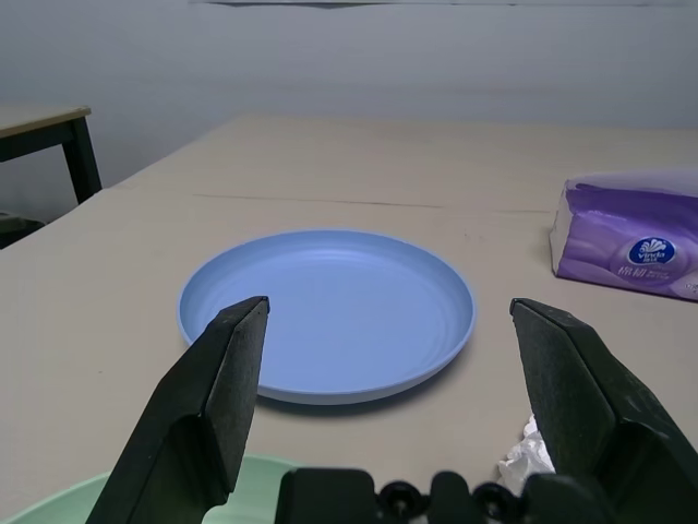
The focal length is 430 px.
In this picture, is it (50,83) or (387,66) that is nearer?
(387,66)

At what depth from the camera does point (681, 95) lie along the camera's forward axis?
3.864 ft

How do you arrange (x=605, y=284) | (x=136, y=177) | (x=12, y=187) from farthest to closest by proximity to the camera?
1. (x=12, y=187)
2. (x=136, y=177)
3. (x=605, y=284)

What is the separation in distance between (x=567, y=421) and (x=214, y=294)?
24.8 cm

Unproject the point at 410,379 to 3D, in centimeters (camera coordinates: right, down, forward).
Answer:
(3.0, 5.8, 21.2)

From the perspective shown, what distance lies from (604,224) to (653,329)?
8.1 centimetres

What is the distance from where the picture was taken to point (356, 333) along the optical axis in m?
0.271

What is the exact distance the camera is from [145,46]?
1307 millimetres

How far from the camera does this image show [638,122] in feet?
4.028

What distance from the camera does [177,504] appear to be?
0.070m

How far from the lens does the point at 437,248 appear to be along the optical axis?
0.396 metres

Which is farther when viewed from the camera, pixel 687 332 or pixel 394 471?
pixel 687 332

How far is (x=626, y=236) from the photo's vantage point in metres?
0.314

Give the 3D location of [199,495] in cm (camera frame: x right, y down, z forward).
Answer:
(-2.7, 4.3, 7.8)

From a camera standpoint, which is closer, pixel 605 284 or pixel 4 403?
pixel 4 403

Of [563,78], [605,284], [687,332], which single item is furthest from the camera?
[563,78]

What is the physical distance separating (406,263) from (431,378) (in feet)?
0.355

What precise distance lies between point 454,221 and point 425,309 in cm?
19.1

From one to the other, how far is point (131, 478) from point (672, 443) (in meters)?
0.083

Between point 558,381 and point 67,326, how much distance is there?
29.7 cm

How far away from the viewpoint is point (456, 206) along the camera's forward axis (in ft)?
1.620

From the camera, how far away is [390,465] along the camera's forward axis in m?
0.193

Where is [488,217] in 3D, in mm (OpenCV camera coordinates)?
(151, -48, 465)
